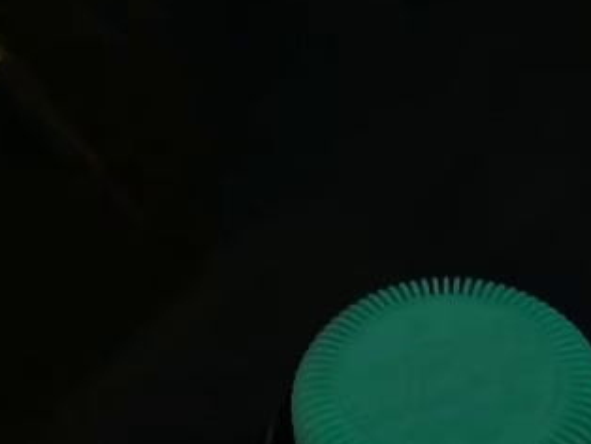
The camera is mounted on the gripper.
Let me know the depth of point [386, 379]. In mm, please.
73 mm
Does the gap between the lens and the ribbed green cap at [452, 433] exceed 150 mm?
No
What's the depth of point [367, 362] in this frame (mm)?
76 mm
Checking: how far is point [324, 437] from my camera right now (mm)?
70 mm
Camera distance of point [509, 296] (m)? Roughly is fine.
0.08 m
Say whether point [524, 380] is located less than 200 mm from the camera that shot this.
Yes
